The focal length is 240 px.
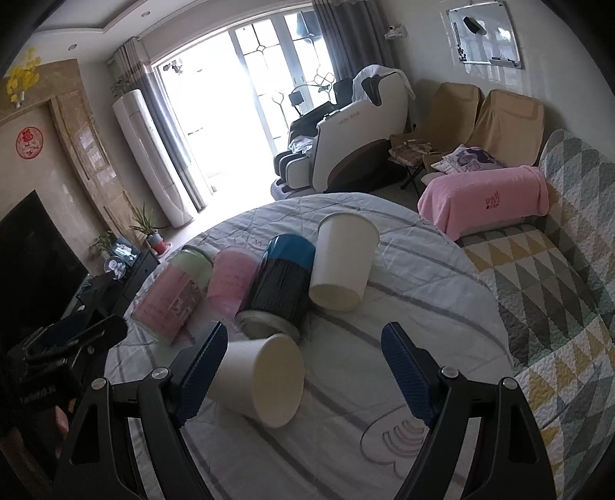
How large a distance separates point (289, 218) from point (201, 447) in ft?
1.196

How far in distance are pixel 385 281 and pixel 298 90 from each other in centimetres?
222.9

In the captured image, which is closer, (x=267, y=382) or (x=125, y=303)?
(x=267, y=382)

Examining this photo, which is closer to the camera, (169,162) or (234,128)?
(169,162)

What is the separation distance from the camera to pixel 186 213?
2.442 meters

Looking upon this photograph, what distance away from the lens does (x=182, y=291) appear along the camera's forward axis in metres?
0.273

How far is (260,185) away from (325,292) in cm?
258.4

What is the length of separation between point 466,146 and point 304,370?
1.518 meters

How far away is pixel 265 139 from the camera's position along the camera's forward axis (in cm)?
252.0

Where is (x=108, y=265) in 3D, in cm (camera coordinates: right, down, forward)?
(-153.1, 1.7, 139.5)

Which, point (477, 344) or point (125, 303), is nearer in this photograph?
point (477, 344)

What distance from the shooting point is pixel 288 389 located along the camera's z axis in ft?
0.550

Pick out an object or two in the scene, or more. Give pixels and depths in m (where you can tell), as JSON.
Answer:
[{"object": "window", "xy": [246, 96]}, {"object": "table", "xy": [423, 307], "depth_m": 0.211}]

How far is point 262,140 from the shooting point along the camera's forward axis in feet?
8.483

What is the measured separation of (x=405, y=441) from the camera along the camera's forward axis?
0.128 m

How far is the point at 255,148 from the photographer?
2.739m

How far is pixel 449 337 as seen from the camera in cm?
17.9

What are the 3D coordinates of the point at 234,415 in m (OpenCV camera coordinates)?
(-0.064, 0.140, 0.181)
